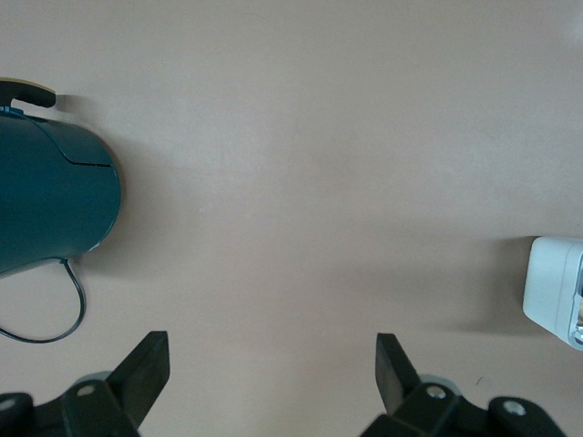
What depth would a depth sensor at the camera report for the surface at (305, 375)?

Approx. 0.630 m.

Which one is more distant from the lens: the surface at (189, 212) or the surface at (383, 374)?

The surface at (189, 212).

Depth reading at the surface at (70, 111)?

Approx. 0.594 m.

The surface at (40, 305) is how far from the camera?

Approx. 0.636 m.

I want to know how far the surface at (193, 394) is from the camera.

Approx. 0.643 m.

